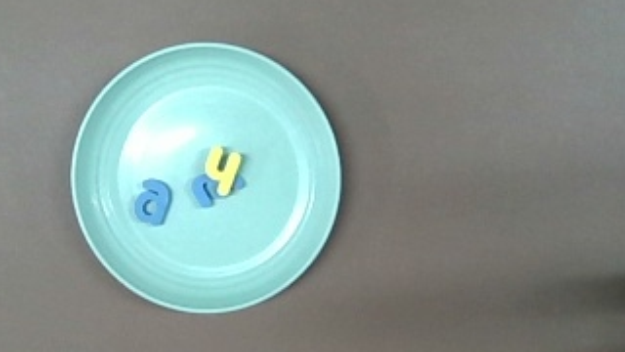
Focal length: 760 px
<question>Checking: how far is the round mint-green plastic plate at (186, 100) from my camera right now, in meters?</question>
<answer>0.57</answer>
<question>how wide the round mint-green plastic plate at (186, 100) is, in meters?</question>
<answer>0.20</answer>
